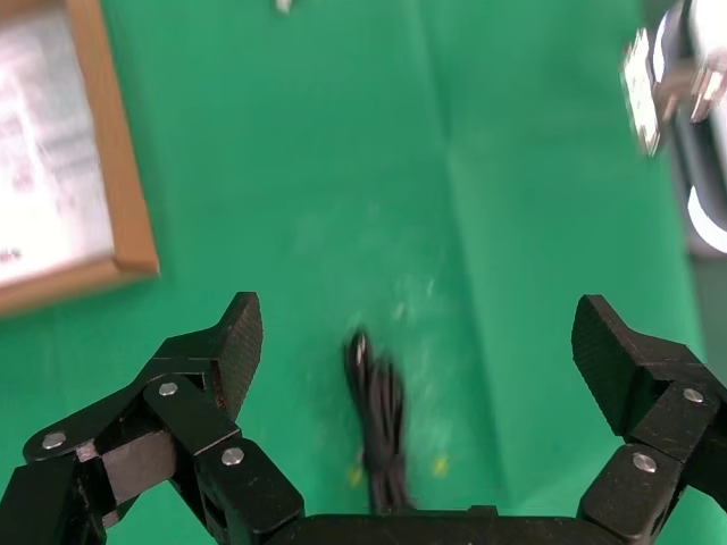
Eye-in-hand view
camera to point (x=15, y=154) distance pls
In cm, please.
approximately 34.6 centimeters
how far away is point (x=152, y=408) from the camera in this shot
In cm, please.
approximately 10.1 centimeters
Tell me the distance between point (x=75, y=189) and point (x=15, y=154). In cm, please.
approximately 5.0 centimeters
